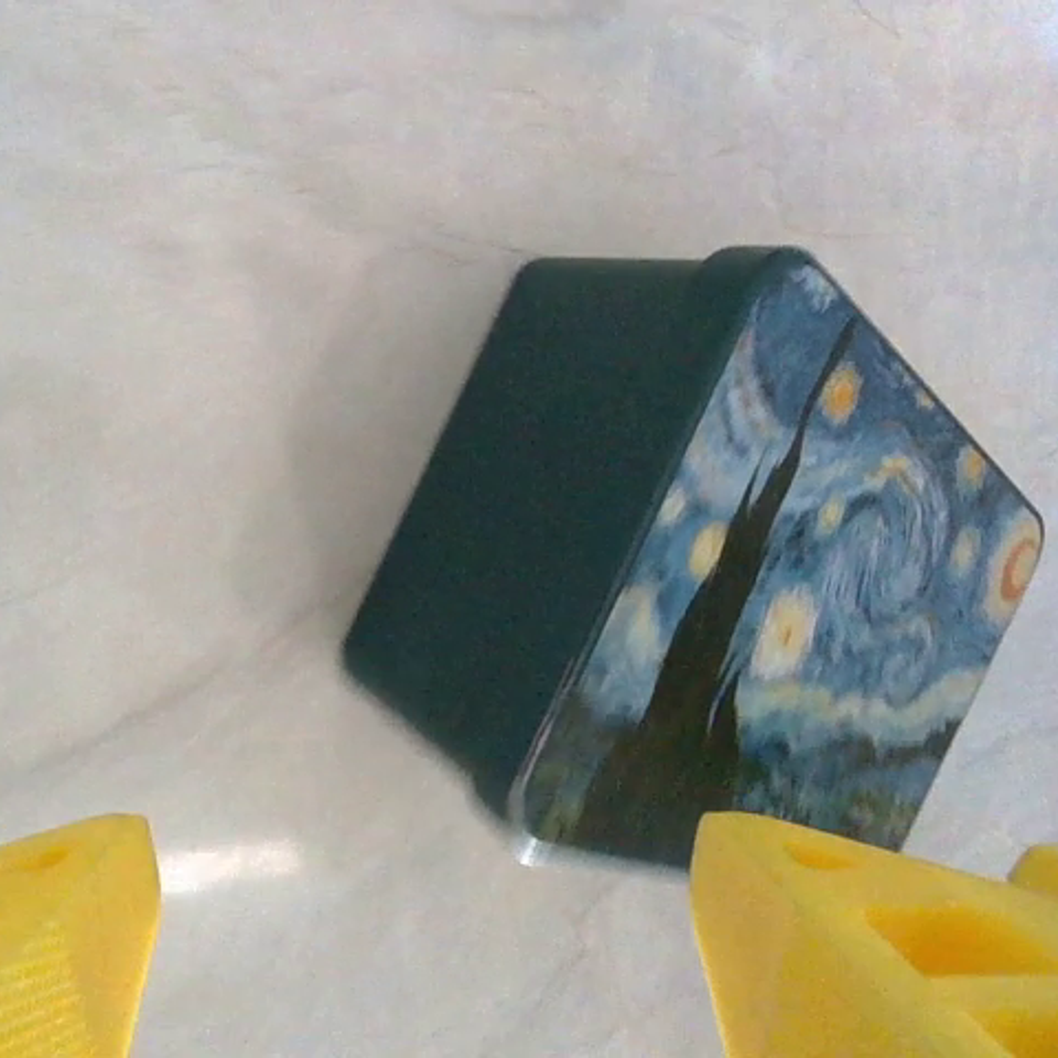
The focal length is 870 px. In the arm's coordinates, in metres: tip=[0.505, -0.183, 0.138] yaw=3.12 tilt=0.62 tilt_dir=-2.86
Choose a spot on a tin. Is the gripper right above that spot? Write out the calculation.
Tin: pixel (607, 530)
Spot straight below the gripper: (112, 576)
Gap right in the picture ≈ 0.076 m
Gap up in the picture ≈ 0.014 m
Picture right, in the arm's axes = (cos(yaw), sin(yaw)) = (cos(3.12), sin(3.12)) = (-1.000, 0.022)
Picture up, in the arm's axes = (-sin(yaw), cos(yaw)) = (-0.022, -1.000)
Move = gap right · picture right + gap up · picture up = 0.076 · (-1.000, 0.022) + 0.014 · (-0.022, -1.000) = (-0.076, -0.012) m
Target = tip + move = (0.505, -0.183) + (-0.076, -0.012) = (0.429, -0.195) m
Distance to move = √((-0.076)² + (-0.012)²) = 0.077 m
Lined up (within 0.02 m)? 0.077 ≥ 0.02, so no
